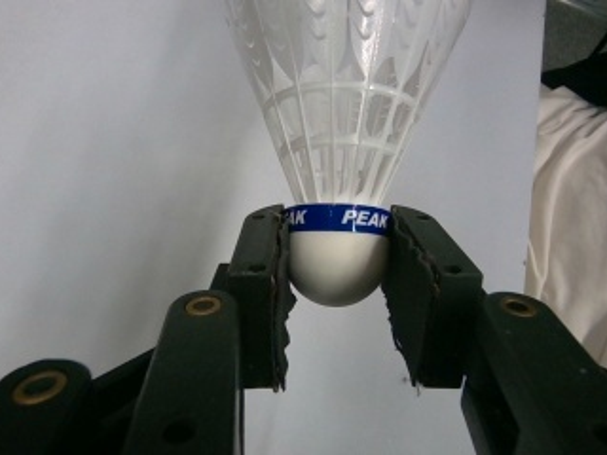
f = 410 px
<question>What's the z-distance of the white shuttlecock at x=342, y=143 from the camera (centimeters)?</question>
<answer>Estimated at 8.0 cm.</answer>
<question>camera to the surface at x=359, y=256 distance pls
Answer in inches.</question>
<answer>3.2 in, roughly.</answer>
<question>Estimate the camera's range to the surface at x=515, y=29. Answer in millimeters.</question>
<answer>About 320 mm from the camera.</answer>
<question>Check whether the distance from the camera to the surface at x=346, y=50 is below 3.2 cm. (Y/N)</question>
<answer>N.</answer>
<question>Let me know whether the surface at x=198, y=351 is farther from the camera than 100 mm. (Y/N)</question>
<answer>N.</answer>
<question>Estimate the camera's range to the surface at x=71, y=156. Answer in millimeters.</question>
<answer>Roughly 235 mm.</answer>
